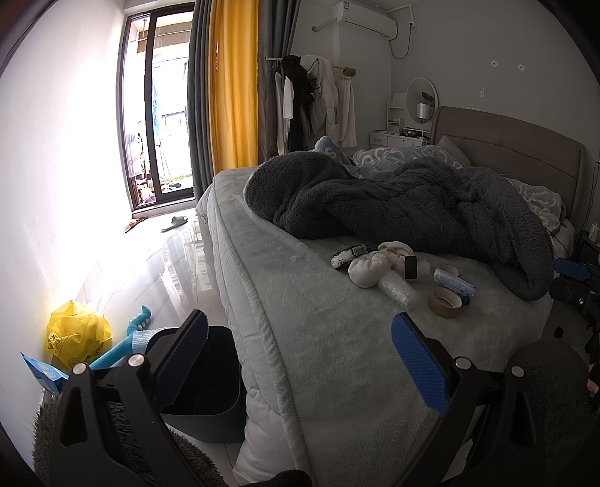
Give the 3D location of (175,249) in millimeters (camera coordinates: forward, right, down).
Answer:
(1347, -794, 6)

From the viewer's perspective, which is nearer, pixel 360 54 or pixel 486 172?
pixel 486 172

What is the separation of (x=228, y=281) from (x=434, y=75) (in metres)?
2.688

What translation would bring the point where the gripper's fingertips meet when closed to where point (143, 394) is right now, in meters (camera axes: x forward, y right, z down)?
(-0.083, -0.047, 0.010)

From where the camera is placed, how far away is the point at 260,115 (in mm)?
1780

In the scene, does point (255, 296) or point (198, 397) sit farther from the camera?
point (198, 397)

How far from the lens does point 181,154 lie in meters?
1.990

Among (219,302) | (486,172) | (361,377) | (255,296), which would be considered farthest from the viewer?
(219,302)

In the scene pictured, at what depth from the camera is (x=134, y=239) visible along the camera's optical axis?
1499 mm

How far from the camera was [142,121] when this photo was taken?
1.632m

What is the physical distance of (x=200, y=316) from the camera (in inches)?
4.03

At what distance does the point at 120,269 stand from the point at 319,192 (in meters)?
1.380

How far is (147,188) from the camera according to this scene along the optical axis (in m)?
2.027

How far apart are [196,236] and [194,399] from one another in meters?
1.187

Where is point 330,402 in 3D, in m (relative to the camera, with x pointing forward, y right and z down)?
(0.186, 0.031, 0.150)

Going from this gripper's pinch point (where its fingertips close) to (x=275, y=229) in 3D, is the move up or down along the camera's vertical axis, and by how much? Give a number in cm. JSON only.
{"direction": "up", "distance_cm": 7.8}

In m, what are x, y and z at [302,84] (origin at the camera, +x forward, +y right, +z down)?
(1.570, 0.034, -1.362)

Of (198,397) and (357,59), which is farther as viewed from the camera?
(357,59)

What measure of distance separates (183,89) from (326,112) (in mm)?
1430

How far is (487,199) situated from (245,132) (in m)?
1.944

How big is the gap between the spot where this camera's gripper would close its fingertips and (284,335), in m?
0.151

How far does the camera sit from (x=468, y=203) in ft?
1.414

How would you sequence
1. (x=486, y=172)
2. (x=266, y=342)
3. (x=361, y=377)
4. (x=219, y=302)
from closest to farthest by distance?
(x=361, y=377), (x=266, y=342), (x=486, y=172), (x=219, y=302)

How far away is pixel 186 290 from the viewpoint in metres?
1.003

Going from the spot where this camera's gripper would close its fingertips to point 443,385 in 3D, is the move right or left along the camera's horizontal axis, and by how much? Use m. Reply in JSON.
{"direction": "right", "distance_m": 0.050}

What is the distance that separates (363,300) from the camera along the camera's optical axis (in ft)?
1.004

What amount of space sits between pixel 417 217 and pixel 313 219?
0.744 feet
